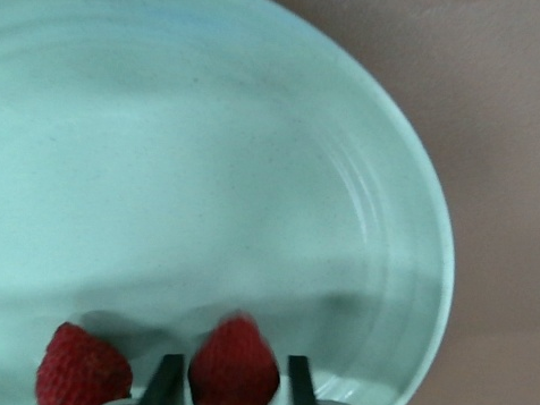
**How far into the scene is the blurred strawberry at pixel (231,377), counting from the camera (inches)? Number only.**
5.4

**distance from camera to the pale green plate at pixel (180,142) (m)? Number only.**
0.129

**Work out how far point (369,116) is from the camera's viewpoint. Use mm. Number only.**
115

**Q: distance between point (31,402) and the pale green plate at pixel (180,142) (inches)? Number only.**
4.7

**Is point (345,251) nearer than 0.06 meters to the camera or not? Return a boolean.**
False

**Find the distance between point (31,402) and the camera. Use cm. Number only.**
16.3

